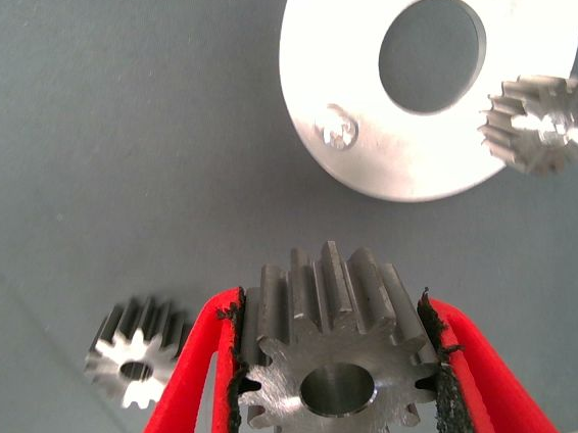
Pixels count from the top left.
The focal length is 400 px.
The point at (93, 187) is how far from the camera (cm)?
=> ~19.6 cm
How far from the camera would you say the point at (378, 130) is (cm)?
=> ~19.5 cm
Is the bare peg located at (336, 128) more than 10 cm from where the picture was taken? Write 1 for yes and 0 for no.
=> 1
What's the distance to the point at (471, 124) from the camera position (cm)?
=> ~19.8 cm
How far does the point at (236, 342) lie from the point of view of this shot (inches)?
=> ~3.2 in
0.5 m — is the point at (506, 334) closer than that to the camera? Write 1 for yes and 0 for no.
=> 1
